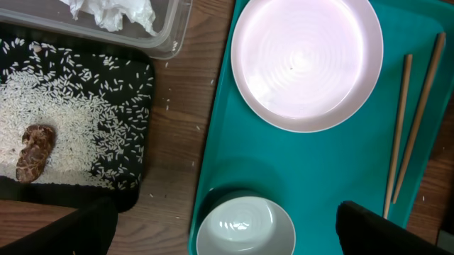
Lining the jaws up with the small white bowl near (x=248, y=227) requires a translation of 1.2 inches to the right and 7.6 inches down.
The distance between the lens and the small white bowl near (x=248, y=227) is 12.6 inches.
